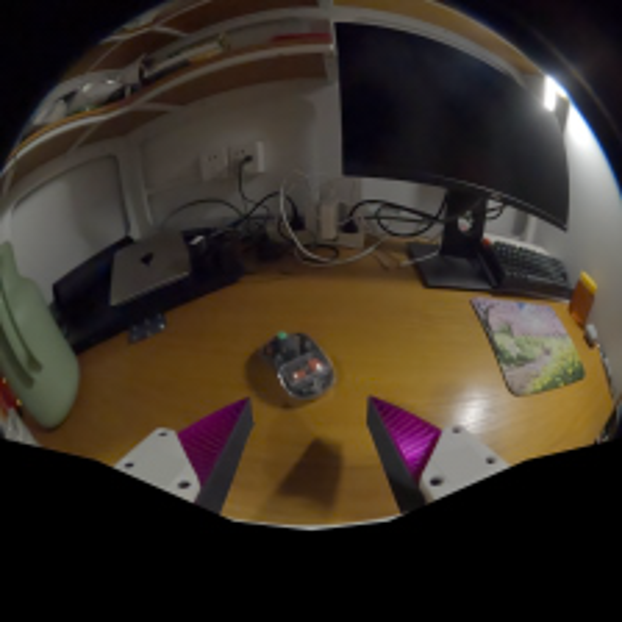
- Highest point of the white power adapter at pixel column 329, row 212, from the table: 108 mm
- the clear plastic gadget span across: 51 mm
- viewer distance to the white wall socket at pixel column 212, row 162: 512 mm
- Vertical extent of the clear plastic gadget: 31 mm
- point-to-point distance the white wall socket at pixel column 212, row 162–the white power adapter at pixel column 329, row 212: 355 mm
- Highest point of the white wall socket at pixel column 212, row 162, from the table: 247 mm
